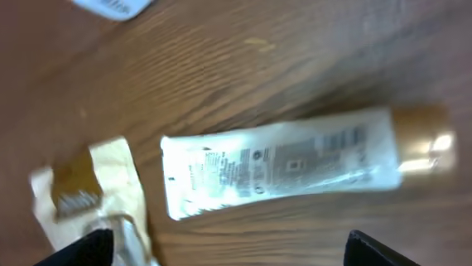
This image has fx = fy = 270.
The side of the gripper that the gold cap seen at [426, 138] is on is the right.
Counting only the direction the gripper points, the gold cap seen at [426, 138] is ahead of the jaw tips by 9.2 cm.
